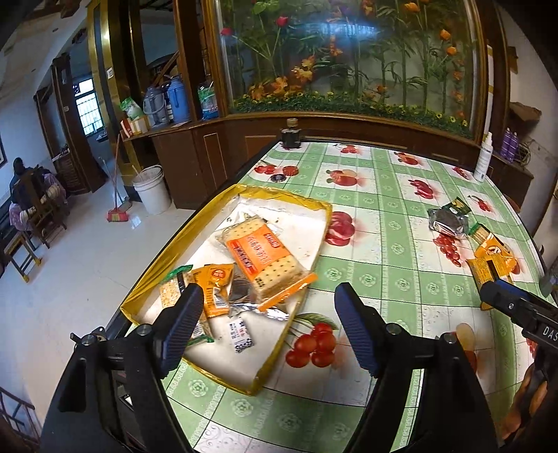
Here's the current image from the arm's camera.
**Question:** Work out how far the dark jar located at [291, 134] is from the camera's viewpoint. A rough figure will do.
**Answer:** 62 centimetres

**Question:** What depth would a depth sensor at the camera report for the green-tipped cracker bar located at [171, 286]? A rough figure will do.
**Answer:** 24 centimetres

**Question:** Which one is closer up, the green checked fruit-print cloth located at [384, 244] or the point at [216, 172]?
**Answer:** The green checked fruit-print cloth located at [384, 244]

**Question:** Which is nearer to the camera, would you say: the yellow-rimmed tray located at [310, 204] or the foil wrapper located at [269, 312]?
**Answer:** The foil wrapper

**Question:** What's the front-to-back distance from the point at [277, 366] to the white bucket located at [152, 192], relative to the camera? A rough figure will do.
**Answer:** 150 centimetres

